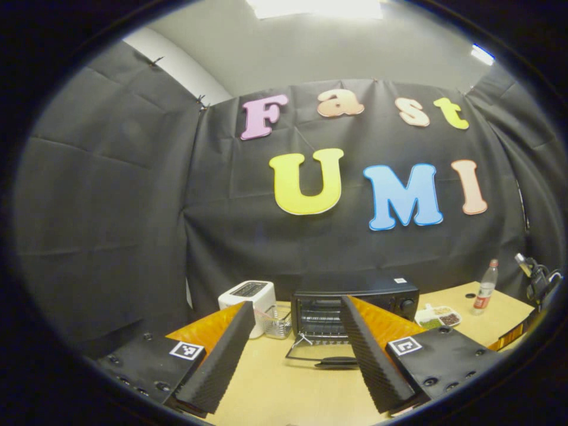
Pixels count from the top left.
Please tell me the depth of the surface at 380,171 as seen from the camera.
About 77.4 cm
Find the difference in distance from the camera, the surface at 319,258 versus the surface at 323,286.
About 26.5 cm
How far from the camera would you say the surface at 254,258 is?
About 86.0 cm
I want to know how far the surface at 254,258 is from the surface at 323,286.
About 42.7 cm
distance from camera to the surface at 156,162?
About 78.3 cm
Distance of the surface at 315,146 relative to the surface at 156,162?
About 82.0 cm
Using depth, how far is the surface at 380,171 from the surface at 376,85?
About 74.3 cm
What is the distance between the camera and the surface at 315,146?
About 87.9 cm
